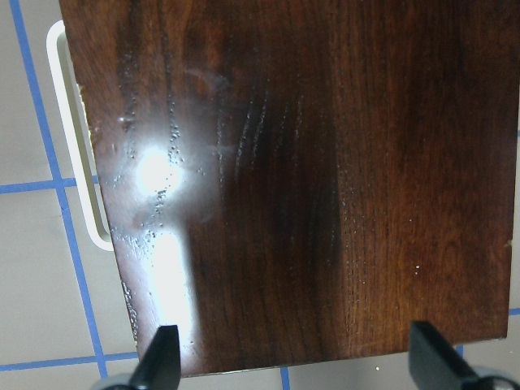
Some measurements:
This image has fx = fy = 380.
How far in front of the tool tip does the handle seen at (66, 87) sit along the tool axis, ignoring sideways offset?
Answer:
116 millimeters
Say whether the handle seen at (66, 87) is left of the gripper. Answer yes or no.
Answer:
yes
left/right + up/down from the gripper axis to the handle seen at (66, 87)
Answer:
left by 151 millimeters / up by 121 millimeters
